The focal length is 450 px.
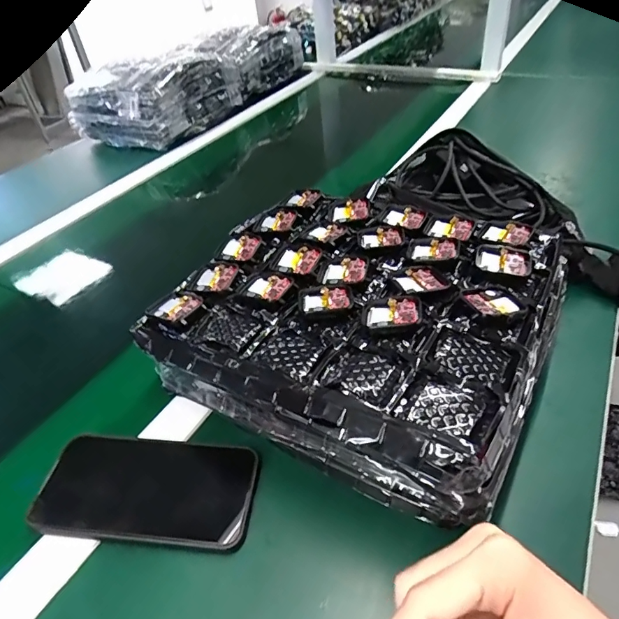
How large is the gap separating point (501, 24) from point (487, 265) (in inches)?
40.65

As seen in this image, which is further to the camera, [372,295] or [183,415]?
[183,415]

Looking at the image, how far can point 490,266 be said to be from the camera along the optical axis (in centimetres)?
36.4

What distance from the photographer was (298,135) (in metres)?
1.46

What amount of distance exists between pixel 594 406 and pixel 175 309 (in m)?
0.48

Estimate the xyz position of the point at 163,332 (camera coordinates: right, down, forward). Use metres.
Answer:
(-0.120, 0.019, 0.373)

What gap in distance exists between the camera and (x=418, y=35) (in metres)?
2.06

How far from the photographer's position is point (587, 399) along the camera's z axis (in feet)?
1.70

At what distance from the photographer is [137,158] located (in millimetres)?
1004

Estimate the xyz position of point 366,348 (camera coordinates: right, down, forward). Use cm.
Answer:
(3.9, 2.7, 31.4)

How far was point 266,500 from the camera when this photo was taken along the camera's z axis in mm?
337

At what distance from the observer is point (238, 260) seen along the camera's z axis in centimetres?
42.7

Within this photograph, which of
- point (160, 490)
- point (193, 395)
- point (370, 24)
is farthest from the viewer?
point (370, 24)

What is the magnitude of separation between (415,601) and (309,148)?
1454 mm

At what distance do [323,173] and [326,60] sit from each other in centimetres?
36.1

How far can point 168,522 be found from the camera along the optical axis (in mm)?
323

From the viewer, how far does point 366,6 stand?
169.2 cm

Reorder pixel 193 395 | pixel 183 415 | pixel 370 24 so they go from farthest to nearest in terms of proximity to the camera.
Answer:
pixel 370 24 → pixel 183 415 → pixel 193 395

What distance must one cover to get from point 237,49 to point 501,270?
1.00 meters

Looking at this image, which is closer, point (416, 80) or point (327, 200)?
point (327, 200)

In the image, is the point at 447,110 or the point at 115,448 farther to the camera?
the point at 447,110

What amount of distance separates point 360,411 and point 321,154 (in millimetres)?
1388

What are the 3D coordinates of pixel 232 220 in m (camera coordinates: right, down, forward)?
(-0.225, -0.260, 1.326)
